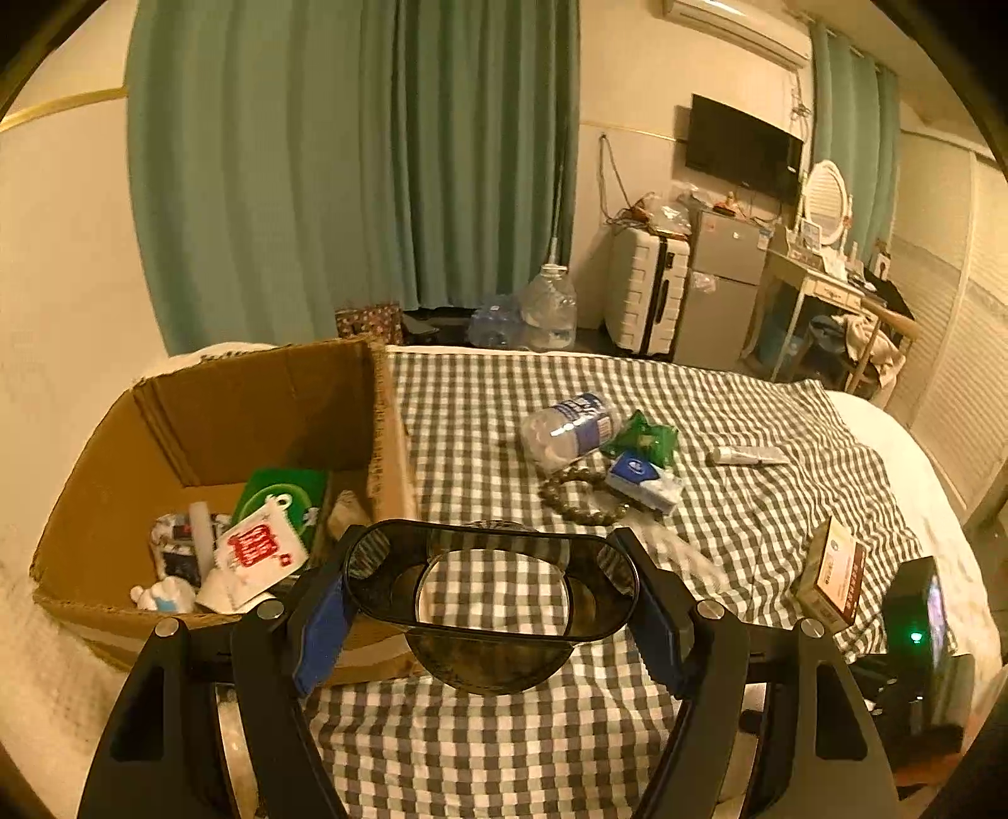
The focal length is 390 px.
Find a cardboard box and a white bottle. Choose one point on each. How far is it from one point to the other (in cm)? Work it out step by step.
Cardboard box: at (187, 436), depth ≈ 29.8 cm
White bottle: at (572, 428), depth ≈ 36.5 cm
Difference in the image plane ≈ 37.6 cm
Depth difference = 36.5 − 29.8 = 6.7 cm
Distance = √(difference in the image plane² + depth difference²) = √(37.6² + 6.7²) = 38.2 cm
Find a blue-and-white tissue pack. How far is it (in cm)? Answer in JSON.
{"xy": [631, 476], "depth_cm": 34.5}
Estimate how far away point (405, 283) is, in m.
1.993
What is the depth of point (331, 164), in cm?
109.9
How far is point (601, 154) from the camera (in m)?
1.505
